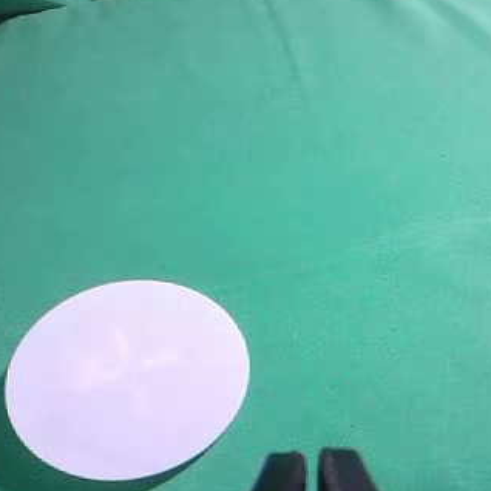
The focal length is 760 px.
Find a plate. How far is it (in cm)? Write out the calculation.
Location: (127, 379)
Edges: (5, 381), (247, 381)
Size in pixels = 247 - 5 = 242 px
True size ≈ 11.9 cm
Depth = focal length × true size / size in pixels = 760 × 11.9 / 242 = 37.4 cm
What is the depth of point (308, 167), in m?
0.477
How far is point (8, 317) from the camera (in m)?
0.422
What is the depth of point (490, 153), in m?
0.465
